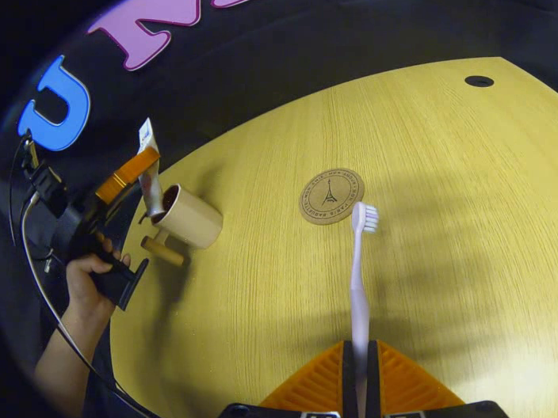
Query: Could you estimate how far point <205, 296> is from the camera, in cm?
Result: 35.0 centimeters
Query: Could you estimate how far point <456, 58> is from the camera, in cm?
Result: 36.5 centimeters
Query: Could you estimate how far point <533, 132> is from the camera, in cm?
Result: 20.4 centimeters
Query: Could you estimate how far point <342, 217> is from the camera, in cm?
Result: 29.4 centimeters
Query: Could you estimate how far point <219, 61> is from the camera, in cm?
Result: 41.8 centimeters
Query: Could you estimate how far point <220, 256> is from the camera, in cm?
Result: 37.5 centimeters
